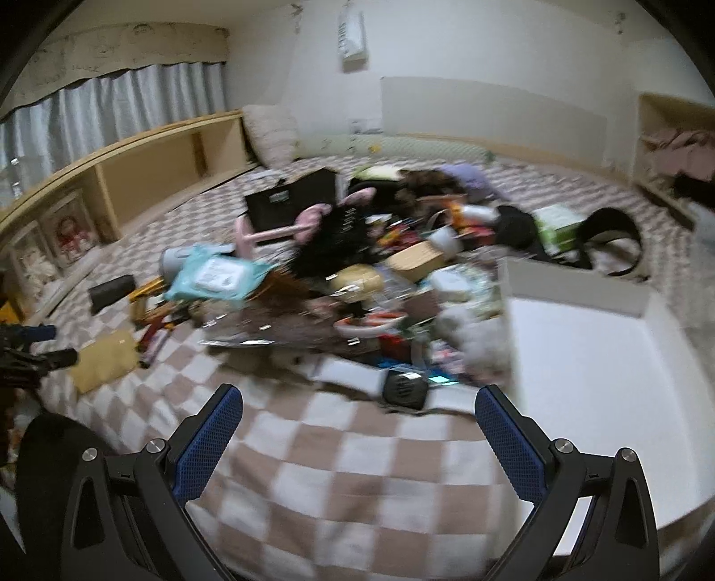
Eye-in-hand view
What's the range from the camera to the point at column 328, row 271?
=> Estimated at 31.0 cm.
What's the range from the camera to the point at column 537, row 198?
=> Estimated at 63.5 cm.
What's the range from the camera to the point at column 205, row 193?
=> Estimated at 81.8 cm.
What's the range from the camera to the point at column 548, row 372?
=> Estimated at 21.8 cm.
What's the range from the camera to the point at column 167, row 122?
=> Estimated at 80.1 cm.
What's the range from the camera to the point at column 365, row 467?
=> Estimated at 17.4 cm.
